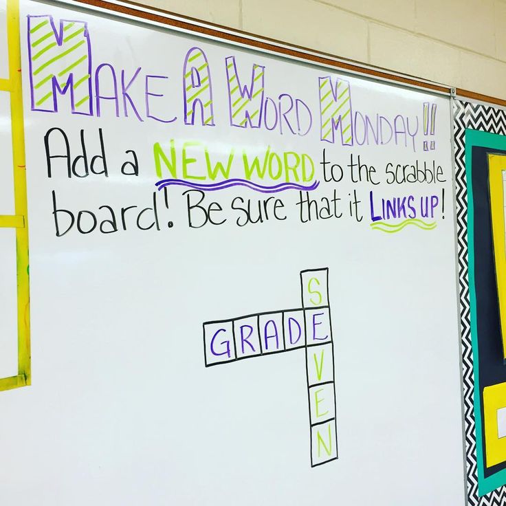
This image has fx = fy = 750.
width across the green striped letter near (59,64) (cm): 12.6
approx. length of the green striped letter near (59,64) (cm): 20.3
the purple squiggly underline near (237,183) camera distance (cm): 173.1
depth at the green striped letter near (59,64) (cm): 152.6
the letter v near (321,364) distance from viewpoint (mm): 1850
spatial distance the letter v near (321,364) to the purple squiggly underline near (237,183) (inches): 19.6
